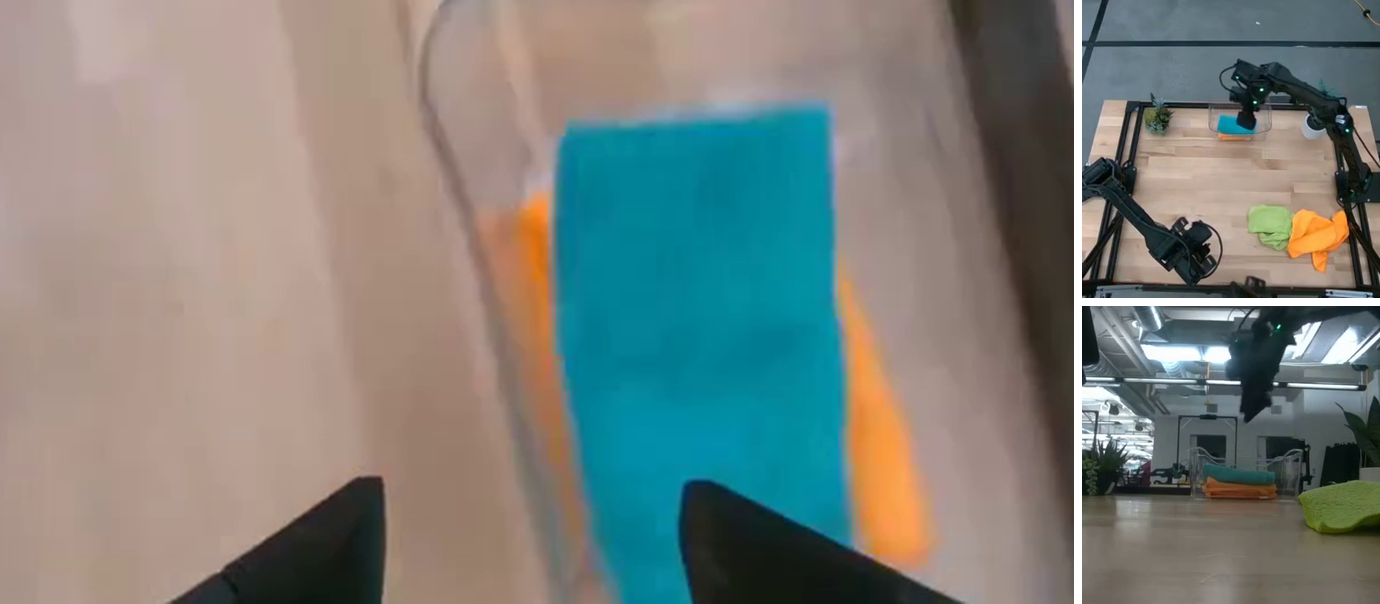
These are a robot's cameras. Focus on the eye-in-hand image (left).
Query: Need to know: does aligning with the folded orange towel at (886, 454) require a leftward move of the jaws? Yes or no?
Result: No.
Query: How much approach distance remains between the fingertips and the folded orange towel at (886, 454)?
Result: 12.9 cm.
